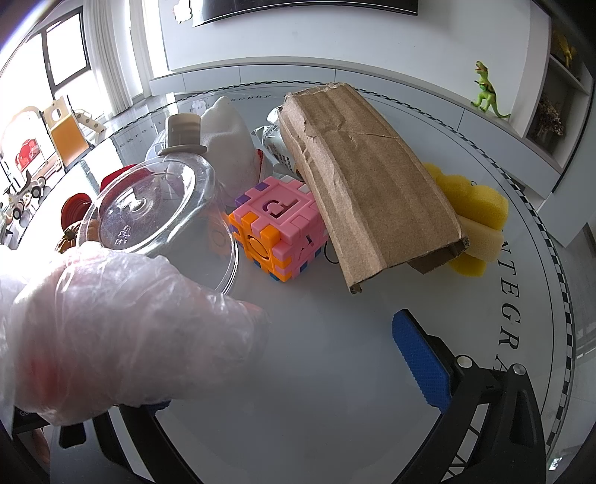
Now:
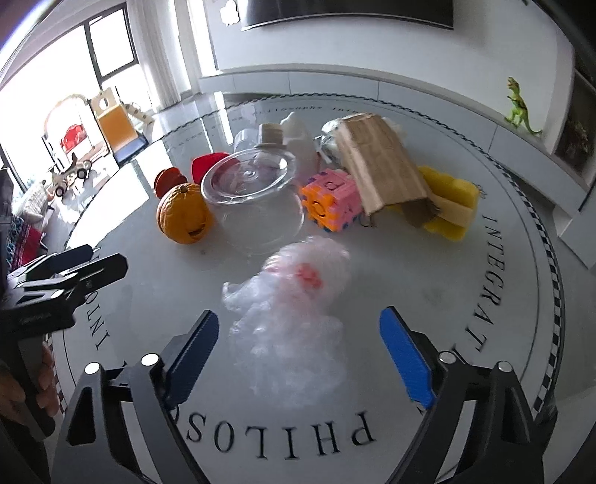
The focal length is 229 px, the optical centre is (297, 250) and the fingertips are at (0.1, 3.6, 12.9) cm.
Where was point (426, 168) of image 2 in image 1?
[431, 166]
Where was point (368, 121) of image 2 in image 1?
[334, 93]
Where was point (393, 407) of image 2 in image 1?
out of view
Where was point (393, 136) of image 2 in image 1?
[379, 115]
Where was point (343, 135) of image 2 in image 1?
[291, 118]
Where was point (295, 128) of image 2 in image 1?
[224, 118]
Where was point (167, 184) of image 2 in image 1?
[72, 217]
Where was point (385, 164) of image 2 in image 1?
[378, 167]
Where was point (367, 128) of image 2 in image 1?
[334, 103]
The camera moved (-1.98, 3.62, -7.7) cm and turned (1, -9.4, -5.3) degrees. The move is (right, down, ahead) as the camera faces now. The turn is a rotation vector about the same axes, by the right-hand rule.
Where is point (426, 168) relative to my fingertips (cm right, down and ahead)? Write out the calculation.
In image 1: (431, 166)
Lens distortion: too large to triangulate
Depth ≈ 17.2 cm
Right of the camera ≈ 11.6 cm
Down from the camera ≈ -7.4 cm
From the fingertips = (right, down, depth) − fingertips = (11.6, -7.4, 17.2) − (0.1, 3.6, 12.9) = (11.5, -11.0, 4.3) cm
Between the fingers? no
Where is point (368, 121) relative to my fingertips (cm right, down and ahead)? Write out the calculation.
In image 1: (334, 93)
Lens distortion: too large to triangulate
Depth ≈ 16.8 cm
Right of the camera ≈ 6.2 cm
Down from the camera ≈ -11.2 cm
From the fingertips = (right, down, depth) − fingertips = (6.2, -11.2, 16.8) − (0.1, 3.6, 12.9) = (6.1, -14.8, 3.9) cm
Between the fingers? no
